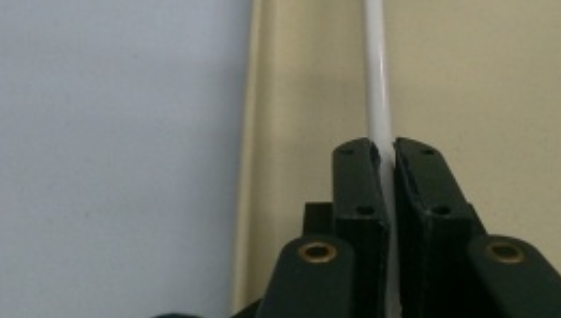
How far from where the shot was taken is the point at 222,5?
0.165 meters

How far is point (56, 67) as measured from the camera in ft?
0.461

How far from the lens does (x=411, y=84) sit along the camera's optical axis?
0.515ft

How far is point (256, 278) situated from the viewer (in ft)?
0.375

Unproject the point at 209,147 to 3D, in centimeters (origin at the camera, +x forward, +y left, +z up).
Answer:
(13.4, 1.9, 0.3)

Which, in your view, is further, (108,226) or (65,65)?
(65,65)

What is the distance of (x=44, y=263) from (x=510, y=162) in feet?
0.442

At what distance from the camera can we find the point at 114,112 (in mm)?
135

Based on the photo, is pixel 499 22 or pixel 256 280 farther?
pixel 499 22

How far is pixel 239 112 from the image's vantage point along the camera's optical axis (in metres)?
0.142

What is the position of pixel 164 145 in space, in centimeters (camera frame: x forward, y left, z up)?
(13.2, 3.1, 0.4)

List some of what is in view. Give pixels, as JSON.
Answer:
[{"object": "thin white stick", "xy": [375, 56]}]

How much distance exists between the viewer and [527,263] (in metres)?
0.064

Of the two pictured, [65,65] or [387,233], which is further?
[65,65]

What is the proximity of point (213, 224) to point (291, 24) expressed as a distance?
7.8cm

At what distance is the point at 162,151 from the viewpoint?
131 mm

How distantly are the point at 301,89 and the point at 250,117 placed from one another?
32 mm
